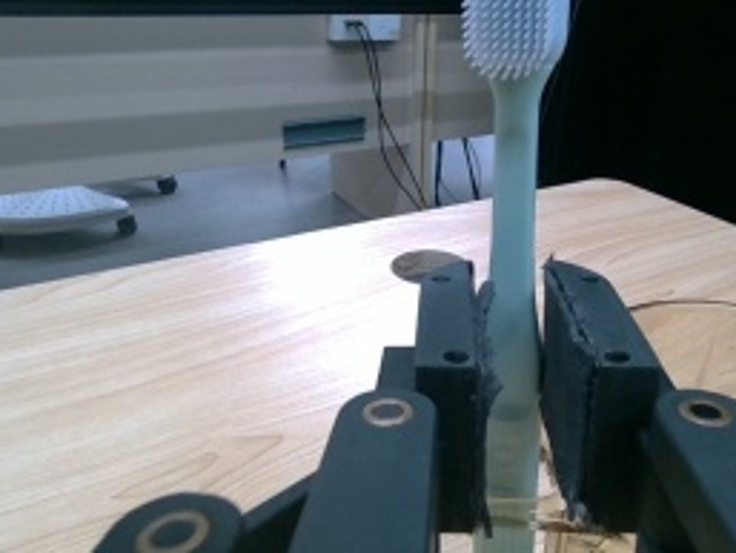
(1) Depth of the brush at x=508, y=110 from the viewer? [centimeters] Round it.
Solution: 10 centimeters from the camera.
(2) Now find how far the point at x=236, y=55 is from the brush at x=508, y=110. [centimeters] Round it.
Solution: roughly 144 centimeters
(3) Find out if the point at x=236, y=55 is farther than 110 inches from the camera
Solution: No.
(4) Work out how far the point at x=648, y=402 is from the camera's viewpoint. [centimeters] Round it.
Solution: About 7 centimeters.
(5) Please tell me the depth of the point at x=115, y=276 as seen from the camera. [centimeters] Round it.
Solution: The point at x=115, y=276 sits about 39 centimeters away.
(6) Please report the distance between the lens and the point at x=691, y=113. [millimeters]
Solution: 1310 millimeters.
